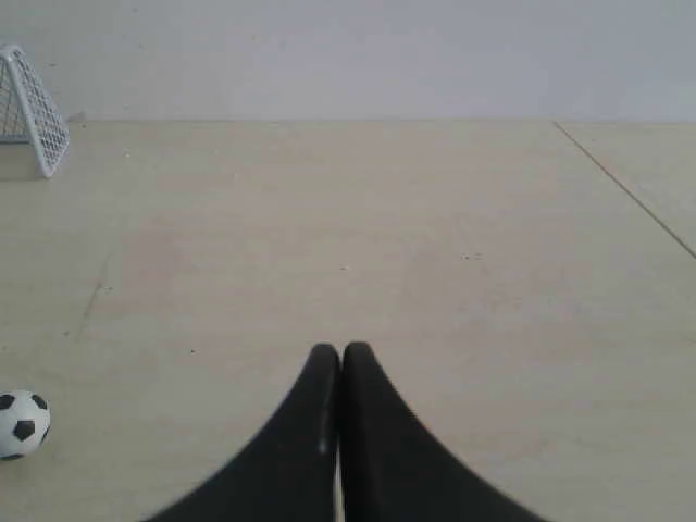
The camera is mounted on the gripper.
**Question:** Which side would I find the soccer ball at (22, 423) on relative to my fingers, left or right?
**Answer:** left

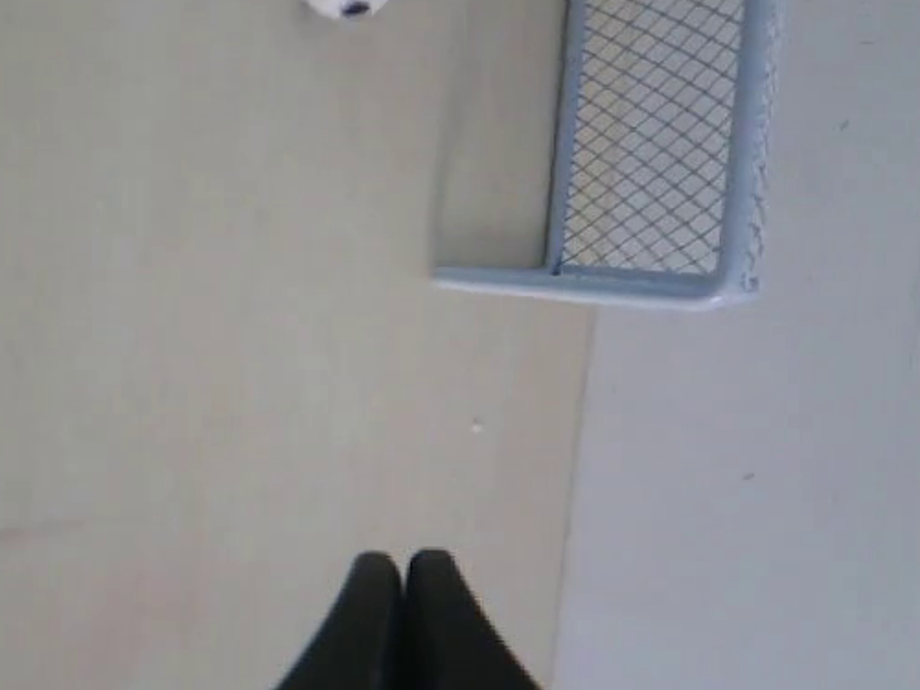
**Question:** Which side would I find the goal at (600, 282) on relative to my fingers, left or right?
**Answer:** right

